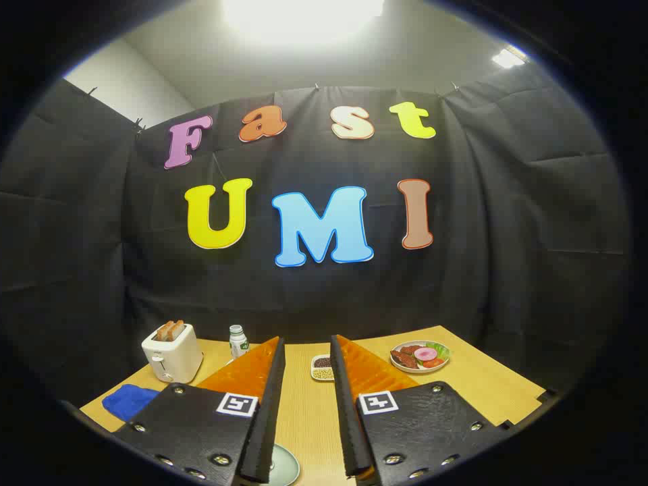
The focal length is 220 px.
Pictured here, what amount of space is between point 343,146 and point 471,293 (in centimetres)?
85.1

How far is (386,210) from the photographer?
2.409ft

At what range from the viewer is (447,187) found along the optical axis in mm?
746

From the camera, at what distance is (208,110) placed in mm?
673

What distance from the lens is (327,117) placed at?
2.326 ft

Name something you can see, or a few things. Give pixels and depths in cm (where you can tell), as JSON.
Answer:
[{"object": "small divided dish", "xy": [322, 372], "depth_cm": 52.5}, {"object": "pale green plate", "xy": [285, 466]}, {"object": "bottle", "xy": [238, 339], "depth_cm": 50.0}]

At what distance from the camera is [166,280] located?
0.66 m

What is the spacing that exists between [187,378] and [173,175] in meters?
0.81

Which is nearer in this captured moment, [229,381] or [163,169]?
[229,381]

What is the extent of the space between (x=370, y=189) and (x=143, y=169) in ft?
3.13

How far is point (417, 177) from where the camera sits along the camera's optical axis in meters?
0.74

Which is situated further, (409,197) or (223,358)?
(409,197)

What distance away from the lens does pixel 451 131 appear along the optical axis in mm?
713

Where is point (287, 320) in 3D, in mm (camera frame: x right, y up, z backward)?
(-124, -315, -714)

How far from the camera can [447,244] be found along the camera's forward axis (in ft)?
2.46

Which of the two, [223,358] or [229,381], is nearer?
[229,381]

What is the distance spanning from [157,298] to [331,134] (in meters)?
1.00

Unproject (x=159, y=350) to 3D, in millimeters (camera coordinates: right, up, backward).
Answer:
(-386, -296, -339)
